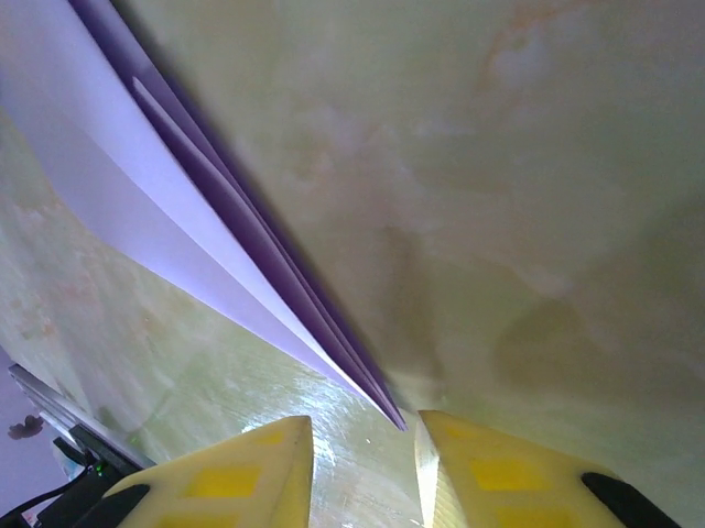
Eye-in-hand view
In image space from the wrist cam, does the gripper go up or down toward the paper at (101, 153)?
Up
How far from the camera would you say the paper at (101, 153) is in millimeters?
About 127 millimetres
Does aligning the hand with the paper at (101, 153) involve moving right?
No
